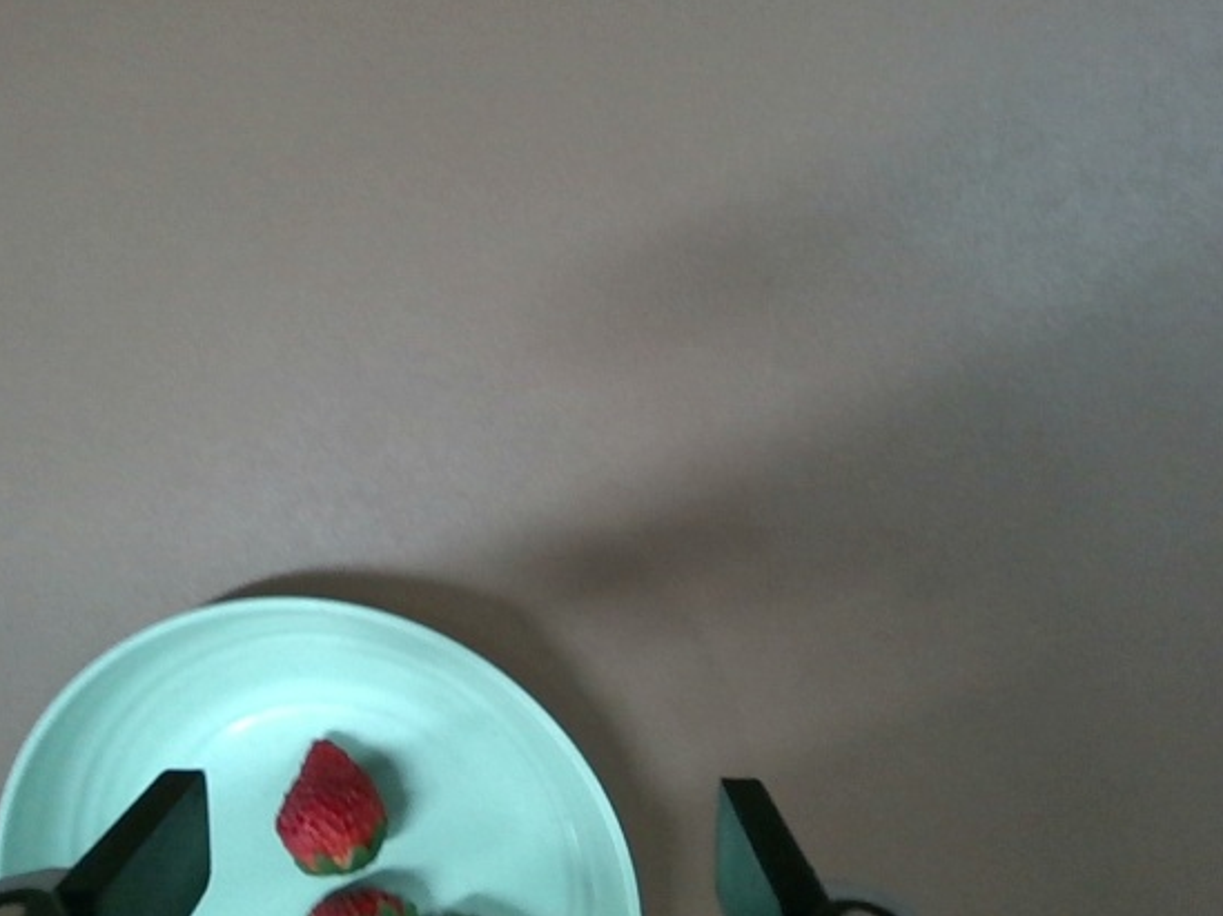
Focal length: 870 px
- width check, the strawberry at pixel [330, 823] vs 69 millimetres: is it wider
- No
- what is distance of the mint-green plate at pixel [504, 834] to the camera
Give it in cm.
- 26.5 centimetres
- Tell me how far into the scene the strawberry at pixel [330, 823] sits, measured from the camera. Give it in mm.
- 246 millimetres
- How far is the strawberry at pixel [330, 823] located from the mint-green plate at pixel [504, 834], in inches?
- 2.1 inches
